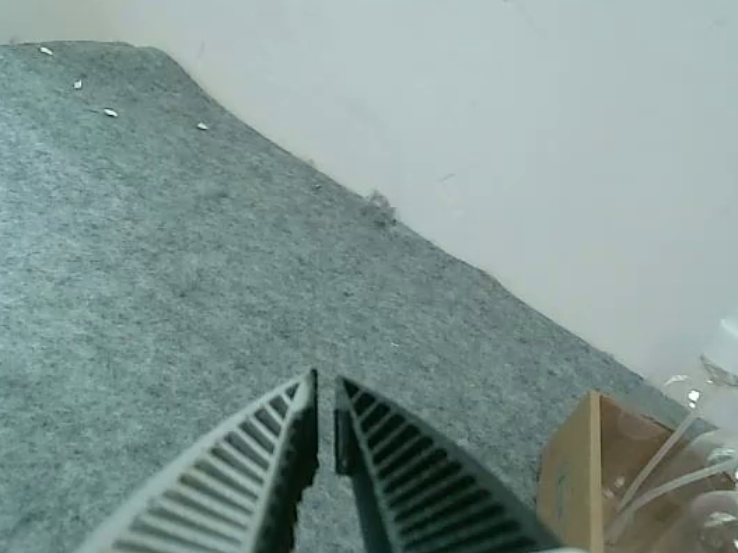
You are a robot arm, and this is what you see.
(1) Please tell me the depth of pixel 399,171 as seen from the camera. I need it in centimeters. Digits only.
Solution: 52.4
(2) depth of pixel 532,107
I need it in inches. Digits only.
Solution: 17.8
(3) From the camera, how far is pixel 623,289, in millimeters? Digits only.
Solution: 467
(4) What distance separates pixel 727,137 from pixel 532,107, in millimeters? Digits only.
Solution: 127
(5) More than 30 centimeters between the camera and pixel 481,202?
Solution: yes
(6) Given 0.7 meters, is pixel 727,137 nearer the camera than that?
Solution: yes
